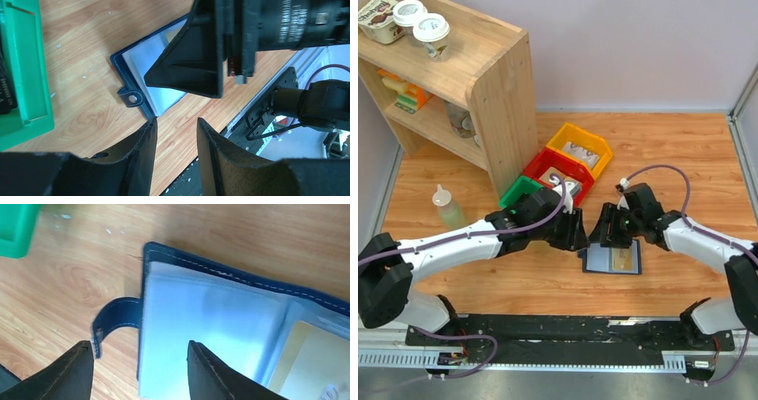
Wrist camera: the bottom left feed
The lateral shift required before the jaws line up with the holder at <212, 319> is 0.040 m to the right.
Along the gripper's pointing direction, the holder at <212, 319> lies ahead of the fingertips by 0.012 m.
